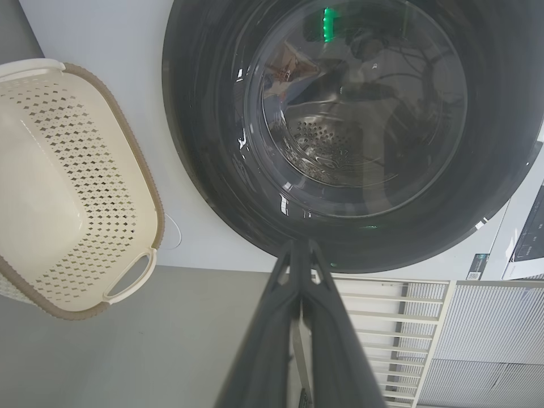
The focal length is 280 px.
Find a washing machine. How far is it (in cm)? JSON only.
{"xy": [362, 125], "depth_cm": 37.3}
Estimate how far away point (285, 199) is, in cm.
42.7
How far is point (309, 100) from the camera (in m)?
0.37
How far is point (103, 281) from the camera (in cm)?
37.4
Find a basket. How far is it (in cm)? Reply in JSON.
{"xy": [55, 217], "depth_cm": 39.7}
